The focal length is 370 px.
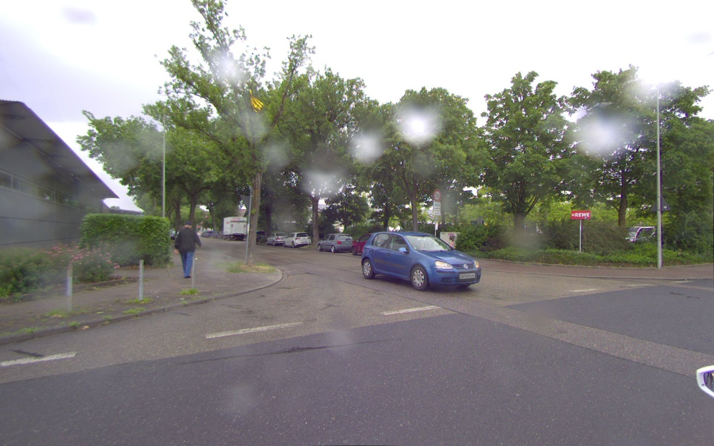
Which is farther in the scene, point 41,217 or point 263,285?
point 41,217

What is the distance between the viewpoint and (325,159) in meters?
29.5

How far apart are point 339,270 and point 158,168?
18797 mm

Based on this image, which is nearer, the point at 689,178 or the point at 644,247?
the point at 644,247

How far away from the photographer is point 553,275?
12900mm

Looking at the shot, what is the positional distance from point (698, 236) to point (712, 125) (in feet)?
20.0

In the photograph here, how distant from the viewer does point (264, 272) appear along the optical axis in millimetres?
12477

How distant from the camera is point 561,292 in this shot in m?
9.00

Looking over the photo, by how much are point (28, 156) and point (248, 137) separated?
1182cm

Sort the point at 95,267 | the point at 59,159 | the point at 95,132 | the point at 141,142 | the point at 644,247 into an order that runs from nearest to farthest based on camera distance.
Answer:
the point at 95,267, the point at 644,247, the point at 59,159, the point at 141,142, the point at 95,132

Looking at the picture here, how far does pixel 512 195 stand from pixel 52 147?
22887 millimetres

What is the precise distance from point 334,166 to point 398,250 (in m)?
17.5

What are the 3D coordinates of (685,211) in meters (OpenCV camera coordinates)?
(17.82, -0.76, 20.03)

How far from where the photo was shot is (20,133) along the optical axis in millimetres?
14637

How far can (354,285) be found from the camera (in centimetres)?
970

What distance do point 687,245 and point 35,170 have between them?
33.9 metres

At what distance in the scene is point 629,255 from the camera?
55.1ft

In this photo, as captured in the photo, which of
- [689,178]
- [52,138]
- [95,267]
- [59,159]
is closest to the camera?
[95,267]

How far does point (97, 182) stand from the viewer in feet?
100

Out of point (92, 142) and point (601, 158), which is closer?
point (601, 158)

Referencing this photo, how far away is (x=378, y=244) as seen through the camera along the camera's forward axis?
11.1m

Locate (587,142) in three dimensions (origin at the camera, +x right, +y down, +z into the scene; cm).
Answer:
(1133, -400, 1827)

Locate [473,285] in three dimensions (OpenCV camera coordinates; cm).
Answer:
(301, 152, 966)
